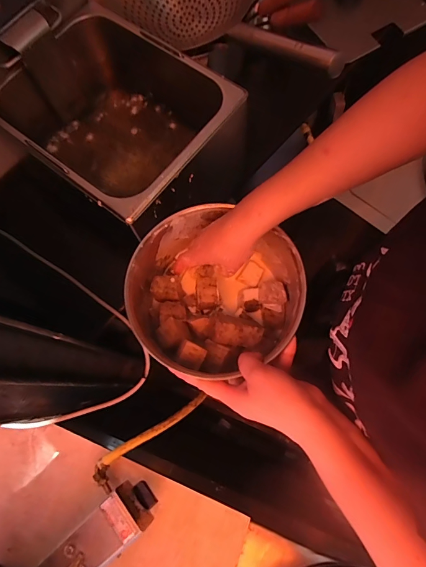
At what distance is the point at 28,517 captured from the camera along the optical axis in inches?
27.81

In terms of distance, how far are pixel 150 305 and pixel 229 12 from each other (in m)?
0.582

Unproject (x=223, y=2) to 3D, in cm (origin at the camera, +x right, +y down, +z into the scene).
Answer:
(2.0, -54.2, 68.5)

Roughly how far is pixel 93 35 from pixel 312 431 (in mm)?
689

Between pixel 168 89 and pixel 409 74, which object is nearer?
pixel 409 74

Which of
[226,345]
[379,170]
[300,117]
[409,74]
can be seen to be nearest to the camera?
[409,74]

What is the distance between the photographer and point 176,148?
60.5 centimetres

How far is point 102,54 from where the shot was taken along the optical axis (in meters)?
0.629

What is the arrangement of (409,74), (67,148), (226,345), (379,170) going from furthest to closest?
(67,148), (226,345), (379,170), (409,74)

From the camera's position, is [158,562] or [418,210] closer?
[418,210]

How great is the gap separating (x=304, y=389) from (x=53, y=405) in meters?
0.467

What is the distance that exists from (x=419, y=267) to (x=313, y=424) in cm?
15.9

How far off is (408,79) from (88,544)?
801 mm

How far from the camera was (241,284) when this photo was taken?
0.521m

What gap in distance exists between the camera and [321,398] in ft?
1.126

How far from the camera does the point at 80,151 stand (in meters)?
0.603

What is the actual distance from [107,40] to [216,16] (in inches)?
8.95

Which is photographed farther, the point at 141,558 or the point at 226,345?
the point at 141,558

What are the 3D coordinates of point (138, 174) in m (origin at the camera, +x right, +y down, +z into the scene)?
(-0.122, -0.180, 0.587)

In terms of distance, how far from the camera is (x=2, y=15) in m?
0.503

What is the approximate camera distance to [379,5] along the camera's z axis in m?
0.871

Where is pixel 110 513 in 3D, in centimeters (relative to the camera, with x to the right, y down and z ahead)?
(-17.8, 39.9, 61.6)

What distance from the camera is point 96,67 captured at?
646 millimetres
